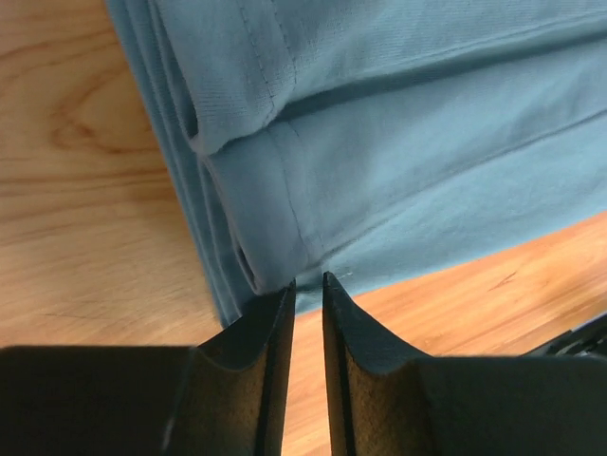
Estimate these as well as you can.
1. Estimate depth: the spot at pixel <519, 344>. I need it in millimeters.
385 millimeters
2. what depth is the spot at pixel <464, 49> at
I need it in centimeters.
11.4 centimeters
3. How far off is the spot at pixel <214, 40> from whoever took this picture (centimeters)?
7.9 centimeters
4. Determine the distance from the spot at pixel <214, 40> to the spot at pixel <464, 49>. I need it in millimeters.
78 millimeters
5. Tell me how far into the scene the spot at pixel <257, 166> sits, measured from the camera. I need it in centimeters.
10.2 centimeters
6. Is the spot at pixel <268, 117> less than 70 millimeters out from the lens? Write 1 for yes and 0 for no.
0
